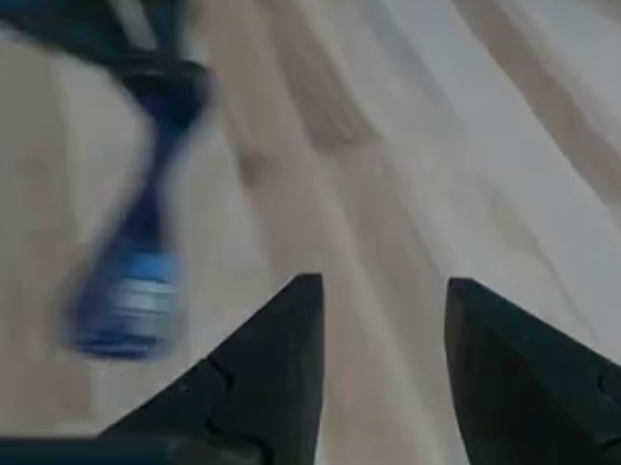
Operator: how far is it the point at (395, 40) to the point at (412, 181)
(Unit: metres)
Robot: It's about 0.12 m.
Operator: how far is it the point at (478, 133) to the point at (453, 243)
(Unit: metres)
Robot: It's about 0.08 m.
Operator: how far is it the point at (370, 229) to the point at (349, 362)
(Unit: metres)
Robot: It's about 0.07 m.
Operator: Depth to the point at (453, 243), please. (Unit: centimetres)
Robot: It's about 34 cm away.
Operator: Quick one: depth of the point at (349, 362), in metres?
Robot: Maybe 0.30 m.
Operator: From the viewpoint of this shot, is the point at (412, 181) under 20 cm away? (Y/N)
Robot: N
